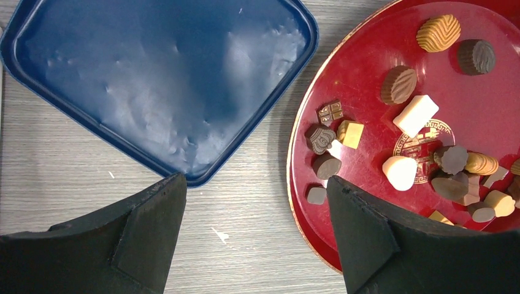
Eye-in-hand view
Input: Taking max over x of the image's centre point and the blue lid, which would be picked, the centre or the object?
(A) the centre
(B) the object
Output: (A) the centre
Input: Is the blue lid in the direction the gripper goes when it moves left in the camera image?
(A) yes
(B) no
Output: (A) yes
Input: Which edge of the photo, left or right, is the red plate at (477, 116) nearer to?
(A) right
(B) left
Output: (A) right
